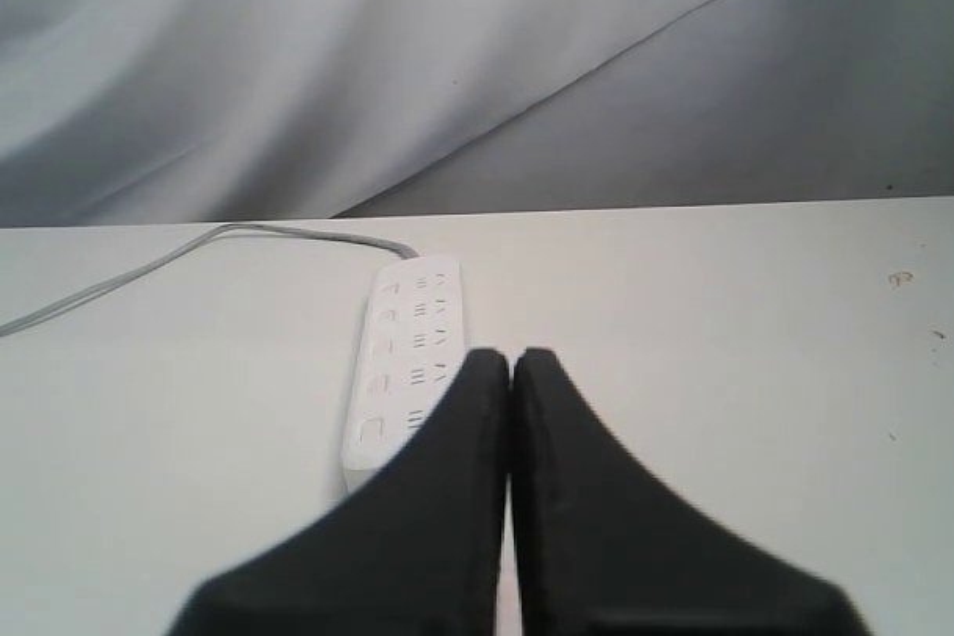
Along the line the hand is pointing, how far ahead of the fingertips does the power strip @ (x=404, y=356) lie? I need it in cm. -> 34.6 cm.
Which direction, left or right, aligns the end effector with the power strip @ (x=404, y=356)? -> Left.
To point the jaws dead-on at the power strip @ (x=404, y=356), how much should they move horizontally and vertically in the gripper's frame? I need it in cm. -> Left by 6.1 cm, down by 18.3 cm.
